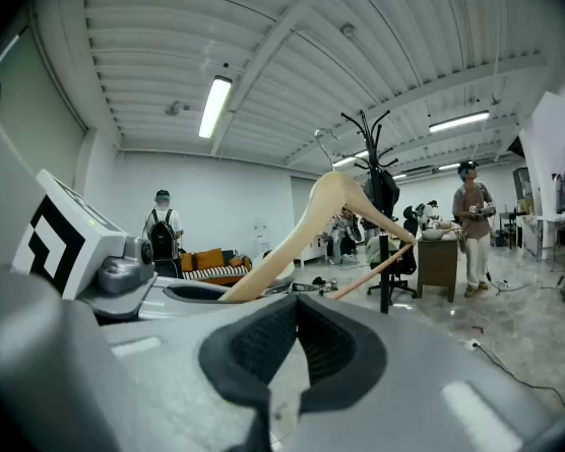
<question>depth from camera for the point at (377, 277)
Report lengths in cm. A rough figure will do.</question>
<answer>243</answer>
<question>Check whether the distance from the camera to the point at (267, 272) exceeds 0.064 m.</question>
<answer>Yes.</answer>
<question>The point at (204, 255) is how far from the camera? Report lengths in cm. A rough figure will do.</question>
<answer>285</answer>
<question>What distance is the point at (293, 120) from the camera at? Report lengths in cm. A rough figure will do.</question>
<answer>244</answer>
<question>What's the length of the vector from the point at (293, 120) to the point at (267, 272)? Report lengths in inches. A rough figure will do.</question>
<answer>120</answer>
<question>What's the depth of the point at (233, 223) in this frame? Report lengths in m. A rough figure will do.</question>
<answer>3.40</answer>
